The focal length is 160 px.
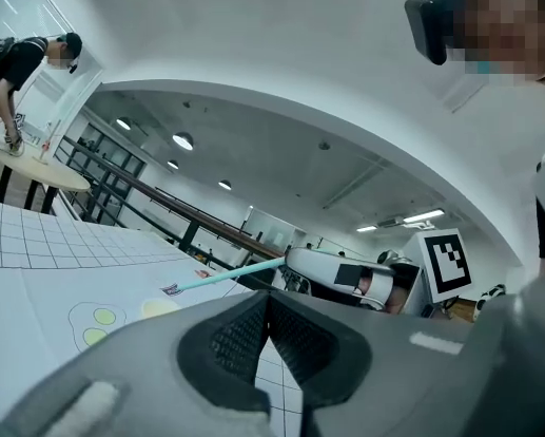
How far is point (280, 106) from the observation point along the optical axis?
1.24 m

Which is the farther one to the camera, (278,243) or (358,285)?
(278,243)

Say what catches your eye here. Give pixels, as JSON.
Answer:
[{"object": "straw", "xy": [233, 276]}]

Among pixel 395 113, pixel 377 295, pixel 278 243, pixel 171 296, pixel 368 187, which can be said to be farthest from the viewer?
pixel 278 243

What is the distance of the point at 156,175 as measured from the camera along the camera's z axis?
5.80 meters

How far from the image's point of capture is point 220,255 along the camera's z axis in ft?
19.22

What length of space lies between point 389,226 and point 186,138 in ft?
18.46

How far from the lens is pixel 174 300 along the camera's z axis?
0.38 meters

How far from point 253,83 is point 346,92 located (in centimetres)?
87.5

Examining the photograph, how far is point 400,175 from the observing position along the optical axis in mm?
2794

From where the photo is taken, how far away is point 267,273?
20.671 ft

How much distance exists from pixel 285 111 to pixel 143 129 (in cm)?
531.8

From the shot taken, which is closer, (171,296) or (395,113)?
(171,296)

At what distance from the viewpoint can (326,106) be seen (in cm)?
113.9

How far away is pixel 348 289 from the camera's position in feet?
0.45

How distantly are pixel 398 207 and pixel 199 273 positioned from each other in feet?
15.99

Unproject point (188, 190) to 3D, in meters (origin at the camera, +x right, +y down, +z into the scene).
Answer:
(-3.395, -1.122, 5.879)

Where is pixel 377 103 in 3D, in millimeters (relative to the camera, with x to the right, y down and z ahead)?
(1028, -1091, 1176)
